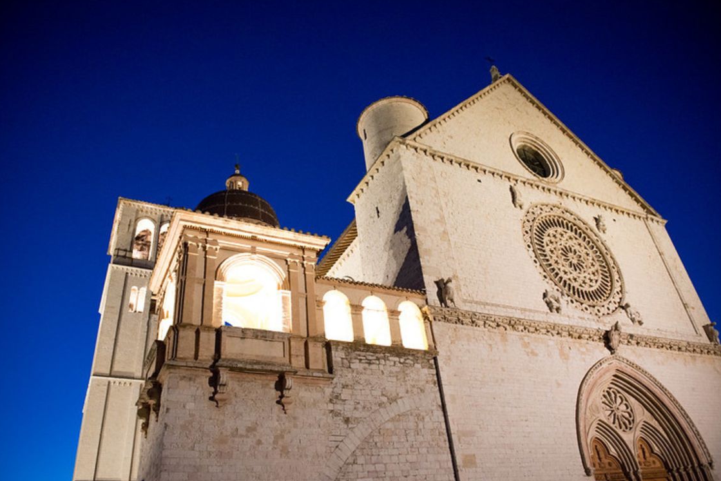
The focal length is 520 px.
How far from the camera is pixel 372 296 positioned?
13330 millimetres

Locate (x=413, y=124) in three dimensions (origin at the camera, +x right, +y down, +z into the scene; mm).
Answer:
(2077, -4523, 20167)

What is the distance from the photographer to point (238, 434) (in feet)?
31.8

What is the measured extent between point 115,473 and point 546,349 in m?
21.2

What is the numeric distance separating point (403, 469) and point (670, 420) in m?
10.5

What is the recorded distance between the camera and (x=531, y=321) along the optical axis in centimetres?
1517

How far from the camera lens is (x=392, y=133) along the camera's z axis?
64.1ft

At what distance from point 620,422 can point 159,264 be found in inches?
558

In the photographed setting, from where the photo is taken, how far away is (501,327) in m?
14.5

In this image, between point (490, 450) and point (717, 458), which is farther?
point (717, 458)

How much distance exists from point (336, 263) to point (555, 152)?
10.4 m

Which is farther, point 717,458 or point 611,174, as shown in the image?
point 611,174

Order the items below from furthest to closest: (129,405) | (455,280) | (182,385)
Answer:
(129,405) → (455,280) → (182,385)

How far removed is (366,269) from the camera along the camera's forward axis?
18.2m

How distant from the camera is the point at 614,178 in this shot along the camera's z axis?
22356 mm

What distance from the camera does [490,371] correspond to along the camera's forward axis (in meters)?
13.5

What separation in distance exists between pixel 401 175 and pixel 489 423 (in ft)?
25.4

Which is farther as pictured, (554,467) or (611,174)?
(611,174)

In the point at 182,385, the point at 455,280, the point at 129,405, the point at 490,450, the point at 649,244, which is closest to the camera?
the point at 182,385

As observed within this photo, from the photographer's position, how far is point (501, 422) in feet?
42.0

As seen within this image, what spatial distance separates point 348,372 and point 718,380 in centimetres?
1476

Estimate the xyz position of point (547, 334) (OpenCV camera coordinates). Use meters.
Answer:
(5.55, 2.78, 15.34)

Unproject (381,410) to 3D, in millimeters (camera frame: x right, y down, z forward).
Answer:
(472, 3784, 11483)
